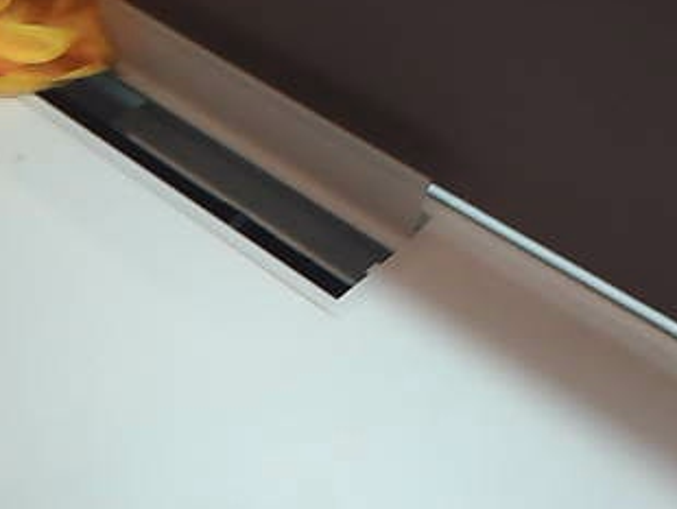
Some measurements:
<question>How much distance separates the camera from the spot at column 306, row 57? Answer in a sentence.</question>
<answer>It's roughly 80.0 centimeters from the lens.</answer>
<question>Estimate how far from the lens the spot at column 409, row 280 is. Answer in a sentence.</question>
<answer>It's 74.7 centimeters away.</answer>
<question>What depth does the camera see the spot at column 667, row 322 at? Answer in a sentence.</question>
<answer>It's roughly 74.2 centimeters from the lens.</answer>
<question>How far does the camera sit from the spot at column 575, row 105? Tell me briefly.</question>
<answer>Maybe 66.4 centimeters.</answer>
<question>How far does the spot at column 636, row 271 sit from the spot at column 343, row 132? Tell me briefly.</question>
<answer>About 23.7 centimeters, straight-line.</answer>
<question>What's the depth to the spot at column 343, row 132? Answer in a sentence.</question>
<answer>The camera is 77.6 centimeters from the spot at column 343, row 132.</answer>
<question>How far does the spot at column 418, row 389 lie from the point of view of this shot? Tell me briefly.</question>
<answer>Approximately 67.5 centimeters.</answer>
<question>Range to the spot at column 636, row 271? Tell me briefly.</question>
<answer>Approximately 70.6 centimeters.</answer>
